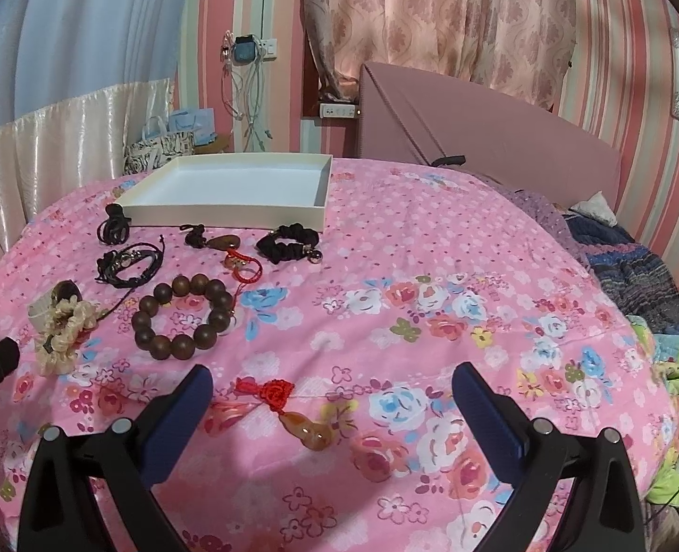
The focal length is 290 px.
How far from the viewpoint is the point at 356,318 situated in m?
0.24

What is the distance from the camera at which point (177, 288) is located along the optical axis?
0.24 m

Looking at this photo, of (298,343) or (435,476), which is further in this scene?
(298,343)

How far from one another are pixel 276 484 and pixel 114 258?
0.952ft

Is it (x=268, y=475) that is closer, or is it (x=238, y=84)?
(x=268, y=475)

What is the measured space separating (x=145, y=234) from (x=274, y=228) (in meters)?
0.19

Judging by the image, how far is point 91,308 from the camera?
0.19 metres

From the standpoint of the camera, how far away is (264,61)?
905 millimetres

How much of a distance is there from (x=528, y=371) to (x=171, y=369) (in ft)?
0.94

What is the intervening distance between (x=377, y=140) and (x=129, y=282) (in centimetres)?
104.5

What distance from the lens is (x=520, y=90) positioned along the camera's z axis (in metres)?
1.05

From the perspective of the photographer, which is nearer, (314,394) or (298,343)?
(314,394)

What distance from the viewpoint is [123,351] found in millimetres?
185

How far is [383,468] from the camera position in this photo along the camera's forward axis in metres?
0.14

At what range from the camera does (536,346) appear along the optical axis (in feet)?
0.73

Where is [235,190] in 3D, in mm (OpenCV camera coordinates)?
(-171, -142, 444)

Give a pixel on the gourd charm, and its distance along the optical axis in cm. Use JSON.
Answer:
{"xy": [306, 429], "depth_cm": 16.1}

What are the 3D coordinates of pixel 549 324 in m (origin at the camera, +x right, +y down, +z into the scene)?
(0.222, 0.050, 0.245)
